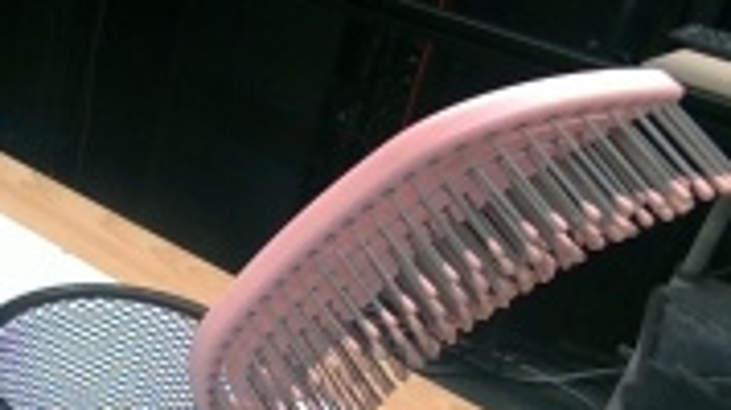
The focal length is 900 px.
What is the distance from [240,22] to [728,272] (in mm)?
926

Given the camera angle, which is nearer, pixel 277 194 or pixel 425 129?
pixel 425 129

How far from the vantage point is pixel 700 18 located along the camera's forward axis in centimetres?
178.8

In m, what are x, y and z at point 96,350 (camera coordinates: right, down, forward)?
(-0.081, 0.044, 0.258)

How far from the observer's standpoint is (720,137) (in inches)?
40.41

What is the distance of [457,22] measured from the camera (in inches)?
43.33

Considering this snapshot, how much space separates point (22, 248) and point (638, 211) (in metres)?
0.392

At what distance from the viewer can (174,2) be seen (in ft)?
4.749

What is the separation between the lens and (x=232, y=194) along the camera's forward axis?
1606 mm

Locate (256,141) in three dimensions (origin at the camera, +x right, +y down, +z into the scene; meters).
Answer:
(-0.194, -0.111, 1.575)

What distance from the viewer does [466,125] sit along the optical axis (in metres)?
0.152

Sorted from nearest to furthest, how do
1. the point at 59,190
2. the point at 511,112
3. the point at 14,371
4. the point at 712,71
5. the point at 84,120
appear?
the point at 511,112 < the point at 14,371 < the point at 59,190 < the point at 712,71 < the point at 84,120

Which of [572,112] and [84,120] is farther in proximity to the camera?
[84,120]

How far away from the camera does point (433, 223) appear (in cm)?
16.7

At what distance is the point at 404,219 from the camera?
164 mm

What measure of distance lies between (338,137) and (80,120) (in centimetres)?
62.3

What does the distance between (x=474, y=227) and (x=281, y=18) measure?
1.375 metres
